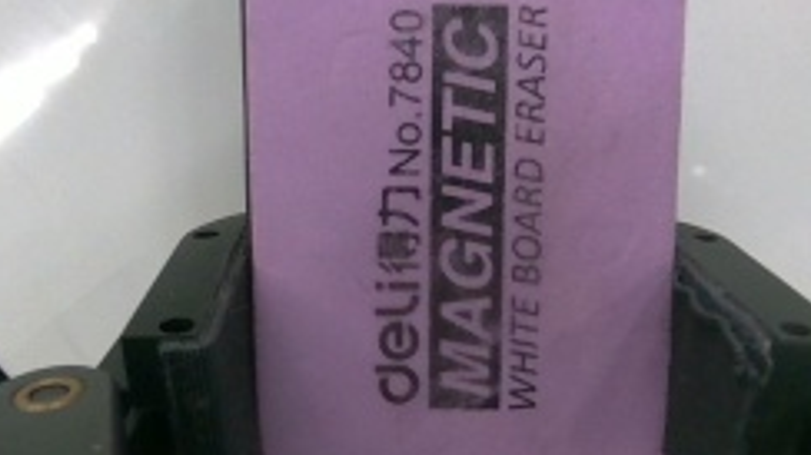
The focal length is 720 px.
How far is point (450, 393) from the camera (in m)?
0.100
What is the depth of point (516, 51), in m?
0.096
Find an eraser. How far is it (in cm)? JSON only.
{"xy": [463, 64], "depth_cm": 9.6}
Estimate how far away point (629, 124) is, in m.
0.098
